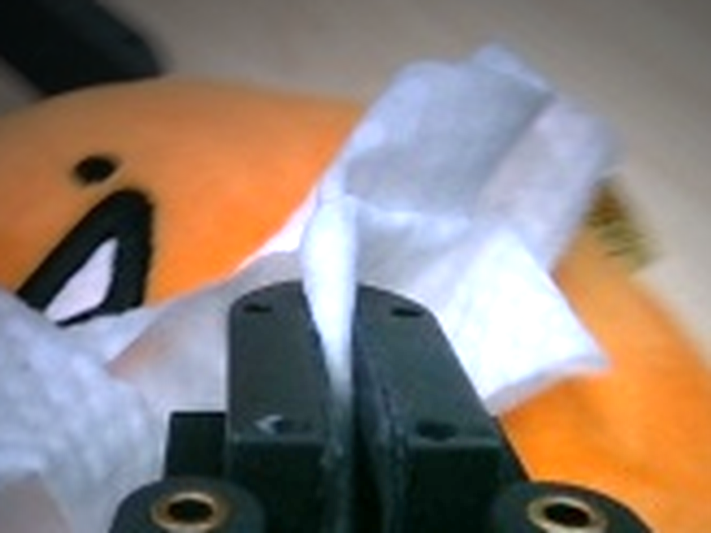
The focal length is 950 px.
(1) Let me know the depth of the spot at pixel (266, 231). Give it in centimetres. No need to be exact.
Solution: Approx. 12 cm
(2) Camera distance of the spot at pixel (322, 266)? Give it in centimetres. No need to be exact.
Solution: Approx. 10 cm
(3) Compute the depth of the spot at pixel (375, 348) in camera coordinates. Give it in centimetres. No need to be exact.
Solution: Approx. 9 cm
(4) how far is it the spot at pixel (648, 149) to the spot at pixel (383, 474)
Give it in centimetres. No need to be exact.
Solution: Approx. 21 cm
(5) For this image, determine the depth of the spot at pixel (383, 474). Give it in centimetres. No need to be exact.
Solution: Approx. 8 cm
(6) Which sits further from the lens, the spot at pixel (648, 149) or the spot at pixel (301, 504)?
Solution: The spot at pixel (648, 149)
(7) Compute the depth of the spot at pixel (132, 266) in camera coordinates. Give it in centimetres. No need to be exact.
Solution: Approx. 12 cm
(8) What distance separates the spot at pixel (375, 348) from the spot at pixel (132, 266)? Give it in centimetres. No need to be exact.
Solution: Approx. 5 cm
